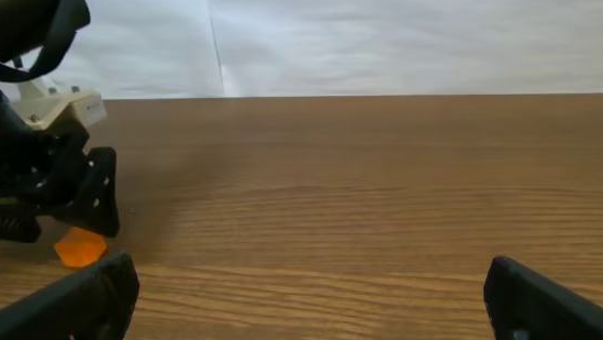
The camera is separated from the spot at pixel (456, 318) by 0.27 m.
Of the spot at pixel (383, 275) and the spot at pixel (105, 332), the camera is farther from the spot at pixel (383, 275).
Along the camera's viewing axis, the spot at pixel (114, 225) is 0.32 m out.
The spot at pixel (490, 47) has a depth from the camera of 0.55 m.
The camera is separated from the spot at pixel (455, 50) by 0.56 m.
